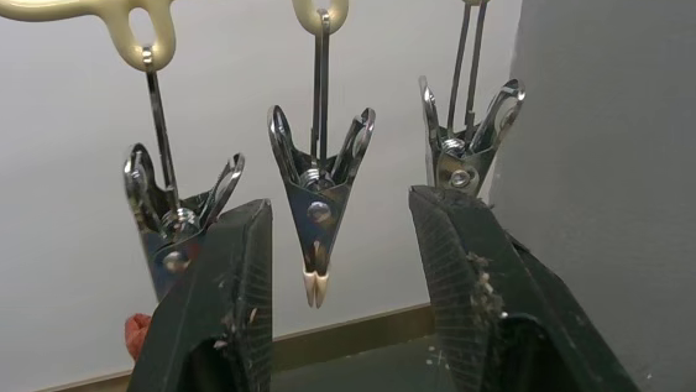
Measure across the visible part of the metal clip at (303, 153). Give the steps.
Real size ≈ 2.9 cm
Edges: (272, 145), (357, 169)
Apparent size = √((357 - 272)² + (169 - 145)²) = 88 px
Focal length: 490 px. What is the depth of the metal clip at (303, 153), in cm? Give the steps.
Depth = focal length · real size / apparent size = 490 · 2.9 / 88 = 16.1 cm
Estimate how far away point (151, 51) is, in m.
0.14
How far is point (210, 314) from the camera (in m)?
0.07
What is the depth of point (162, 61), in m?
0.14
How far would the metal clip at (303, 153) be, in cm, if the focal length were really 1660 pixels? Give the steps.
Depth = focal length · real size / apparent size = 1660 · 2.9 / 88 = 54.7 cm
